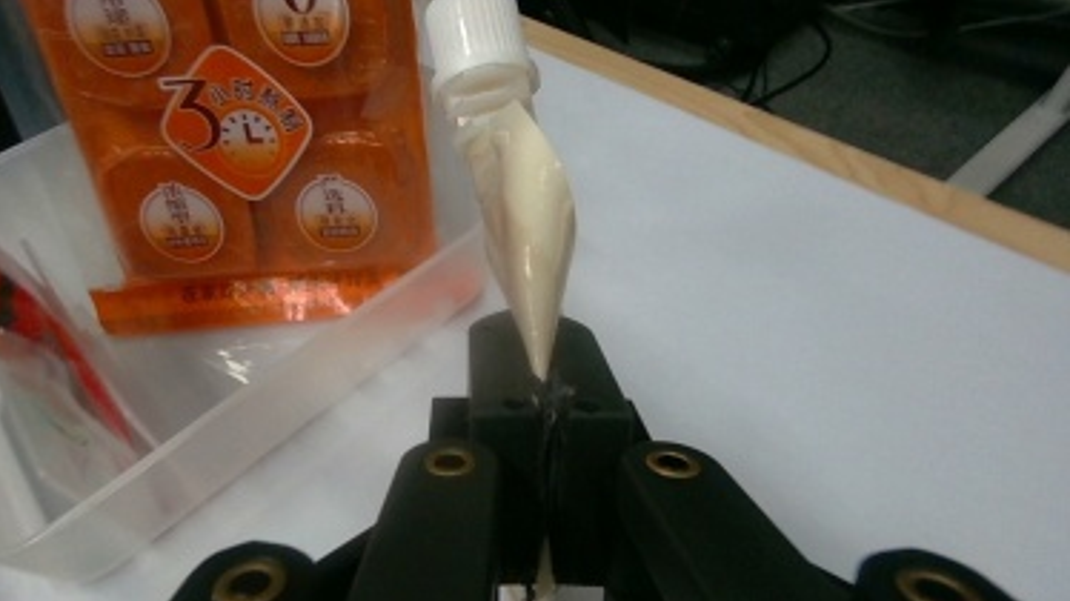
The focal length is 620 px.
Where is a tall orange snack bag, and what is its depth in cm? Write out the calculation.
Pixel: (241, 95)
Edges: (88, 163), (425, 136)
Span in the image = √((425 − 88)² + (163 − 136)²) = 338 px
Actual span ≈ 14.2 cm
Depth = focal length × actual span / span in the image = 620 × 14.2 / 338 = 26.0 cm
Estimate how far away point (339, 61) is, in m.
0.237
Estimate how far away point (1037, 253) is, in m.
0.291
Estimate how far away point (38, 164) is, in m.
0.260
